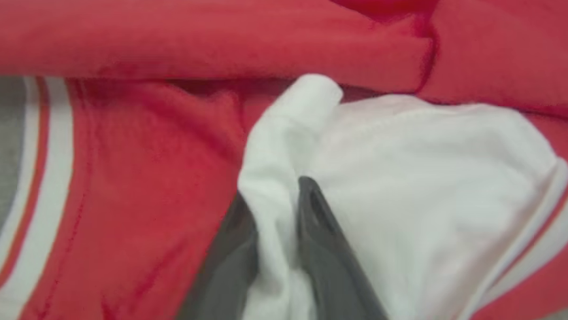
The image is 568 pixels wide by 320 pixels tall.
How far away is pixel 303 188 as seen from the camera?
0.305 ft

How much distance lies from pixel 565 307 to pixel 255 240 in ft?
0.324

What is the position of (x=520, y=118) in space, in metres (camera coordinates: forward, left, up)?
(0.102, -0.077, 0.014)

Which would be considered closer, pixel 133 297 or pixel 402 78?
pixel 133 297

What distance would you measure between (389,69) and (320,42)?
0.085 feet

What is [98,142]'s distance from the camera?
0.369 feet

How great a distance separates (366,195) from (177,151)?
0.215 feet

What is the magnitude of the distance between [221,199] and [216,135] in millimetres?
22

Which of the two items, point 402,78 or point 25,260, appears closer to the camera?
point 25,260

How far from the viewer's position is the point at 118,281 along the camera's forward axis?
9.3 centimetres

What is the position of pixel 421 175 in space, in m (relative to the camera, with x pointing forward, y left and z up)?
(0.100, -0.043, -0.005)

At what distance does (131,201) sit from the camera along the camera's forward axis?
10.5cm

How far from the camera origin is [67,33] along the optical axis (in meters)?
0.103

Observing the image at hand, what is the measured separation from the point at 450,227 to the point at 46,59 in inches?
5.46

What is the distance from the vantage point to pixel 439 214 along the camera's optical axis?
95 mm

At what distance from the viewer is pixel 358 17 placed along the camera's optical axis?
0.123m

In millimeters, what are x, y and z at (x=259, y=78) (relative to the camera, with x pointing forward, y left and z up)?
(121, 9, 31)

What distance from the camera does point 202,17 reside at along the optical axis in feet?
0.362

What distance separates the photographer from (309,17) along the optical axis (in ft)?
0.387

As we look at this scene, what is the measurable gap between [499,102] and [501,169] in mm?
26
